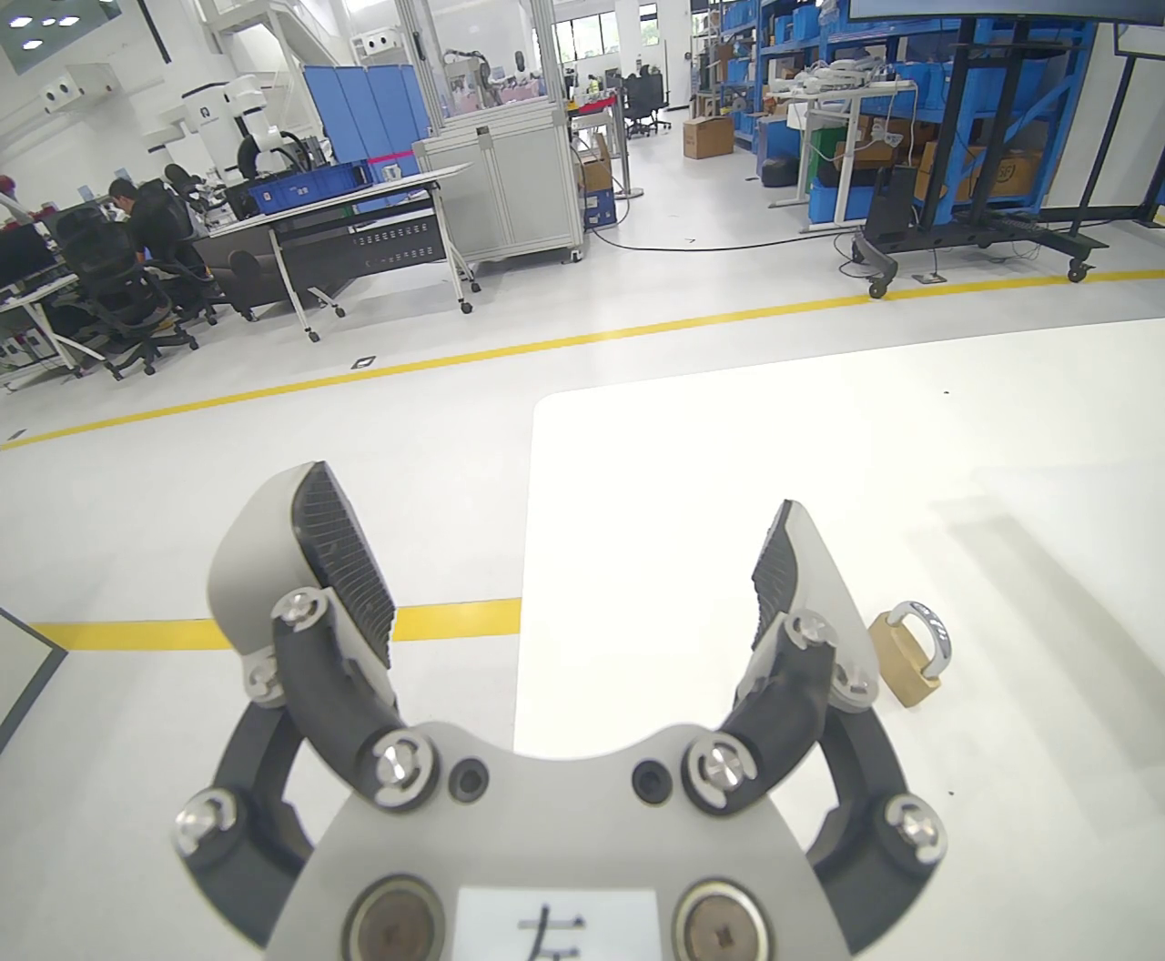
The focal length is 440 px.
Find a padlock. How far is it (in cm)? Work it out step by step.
Location: (907, 661)
Edges: (896, 606), (930, 694)
Size in pixels = √((930 − 896)² + (694 − 606)²) = 94 px
True size ≈ 4.7 cm
Depth = focal length × true size ÷ size in pixels = 440 × 4.7 ÷ 94 = 22.0 cm
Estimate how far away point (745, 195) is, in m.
3.326
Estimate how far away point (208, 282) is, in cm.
328.4
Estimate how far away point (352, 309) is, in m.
2.943
